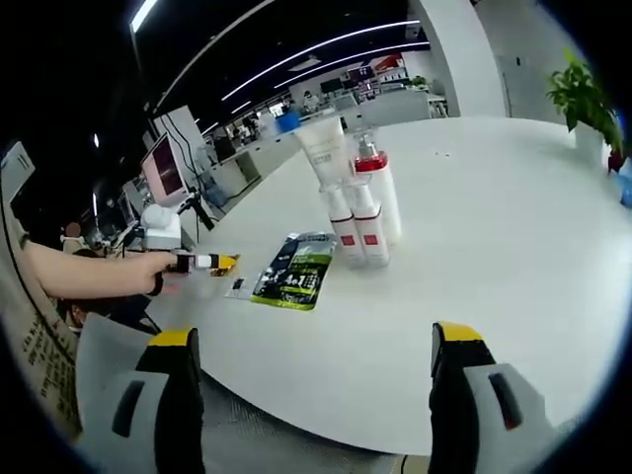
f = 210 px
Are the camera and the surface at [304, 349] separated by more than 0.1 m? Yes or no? yes
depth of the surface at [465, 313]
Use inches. The surface at [465, 313] sits about 6.3 in away.
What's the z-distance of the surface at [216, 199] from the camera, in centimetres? Depth: 345.6 cm.
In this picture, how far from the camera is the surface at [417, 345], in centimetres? It's roughly 16.3 cm from the lens.
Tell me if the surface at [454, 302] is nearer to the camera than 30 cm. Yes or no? yes
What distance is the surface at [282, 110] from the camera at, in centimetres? Maybe 465.9 cm.
